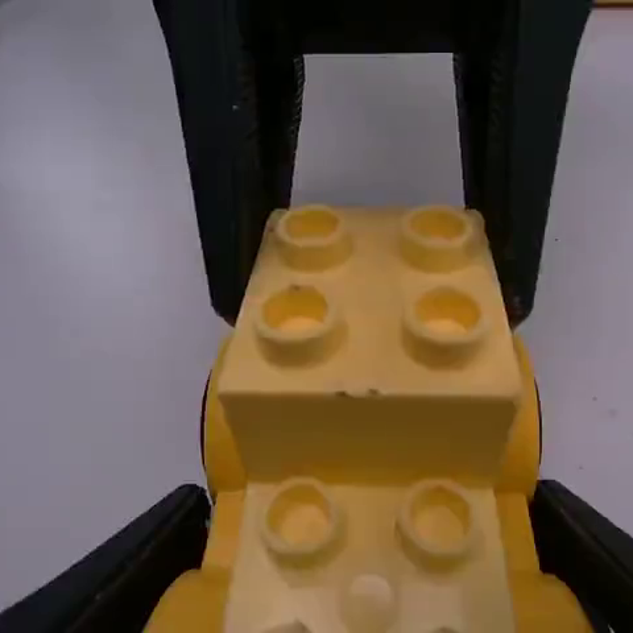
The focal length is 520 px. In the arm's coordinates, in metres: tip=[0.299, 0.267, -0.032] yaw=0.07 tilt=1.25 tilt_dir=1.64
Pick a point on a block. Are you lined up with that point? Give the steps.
Block: pixel (372, 297)
Spot straight below the gripper: (370, 512)
Offset right in the image ≈ 0.000 m
Offset up in the image ≈ 0.007 m
Image right, in the arm's axes = (cos(yaw), sin(yaw)) = (cos(0.07), sin(0.07)) = (0.998, 0.070)
Image up, in the arm's axes = (-sin(yaw), cos(yaw)) = (-0.070, 0.998)
Move = offset right * image right + offset up * image up = 0.000 * (0.998, 0.070) + 0.007 * (-0.070, 0.998) = (0.000, 0.007) m
Goal = tip + move = (0.299, 0.267) + (0.000, 0.007) = (0.299, 0.274) m
Distance to move = sqrt(0.000^2 + 0.007^2) = 0.007 m
Lined up (within 0.02 m)? 0.007 < 0.02, so yes
